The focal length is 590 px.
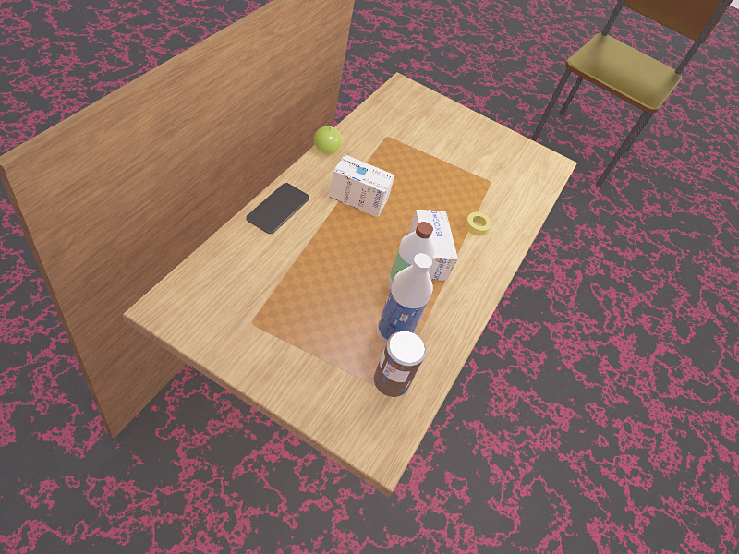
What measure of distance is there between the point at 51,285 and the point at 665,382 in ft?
6.683

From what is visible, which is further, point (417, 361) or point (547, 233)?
point (547, 233)

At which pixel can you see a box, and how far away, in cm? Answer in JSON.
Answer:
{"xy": [360, 186], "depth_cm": 124.4}

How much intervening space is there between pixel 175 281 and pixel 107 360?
1.546ft

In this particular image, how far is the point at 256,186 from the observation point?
1.653 meters

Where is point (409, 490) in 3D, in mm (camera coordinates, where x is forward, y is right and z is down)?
(1748, 120, 638)

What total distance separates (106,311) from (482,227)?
2.829 ft

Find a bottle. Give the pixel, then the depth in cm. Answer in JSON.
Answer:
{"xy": [406, 298], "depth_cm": 97.9}

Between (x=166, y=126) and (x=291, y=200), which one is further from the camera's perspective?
(x=291, y=200)

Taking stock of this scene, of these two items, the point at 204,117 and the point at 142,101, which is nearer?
the point at 142,101

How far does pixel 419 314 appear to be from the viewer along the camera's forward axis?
1.025 metres

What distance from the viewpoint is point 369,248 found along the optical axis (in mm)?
1233

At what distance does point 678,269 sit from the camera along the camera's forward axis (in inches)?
100.65

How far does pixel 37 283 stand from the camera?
1.941m

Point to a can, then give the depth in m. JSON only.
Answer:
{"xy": [399, 363], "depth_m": 0.939}

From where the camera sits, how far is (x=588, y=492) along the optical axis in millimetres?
1849

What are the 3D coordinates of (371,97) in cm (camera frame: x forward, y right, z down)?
(156.0, 0.6, -47.9)

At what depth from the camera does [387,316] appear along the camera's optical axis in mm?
1045

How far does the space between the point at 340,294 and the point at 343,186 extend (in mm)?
257

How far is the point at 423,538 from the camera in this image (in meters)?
1.672
